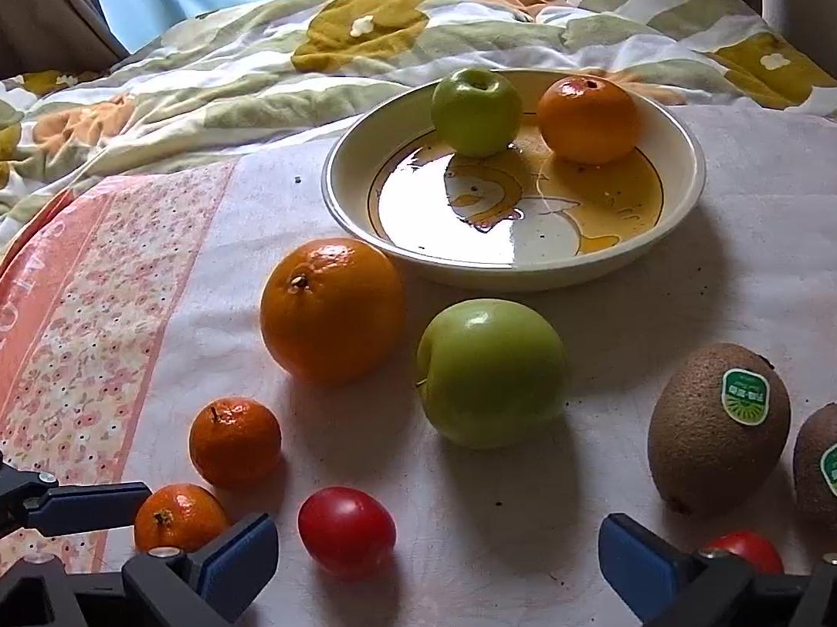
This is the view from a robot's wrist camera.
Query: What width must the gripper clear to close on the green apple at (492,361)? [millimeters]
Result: Maybe 51 millimeters.
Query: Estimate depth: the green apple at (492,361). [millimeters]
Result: 187 millimeters, roughly.
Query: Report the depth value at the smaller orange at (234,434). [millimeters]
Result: It's about 204 millimeters away.
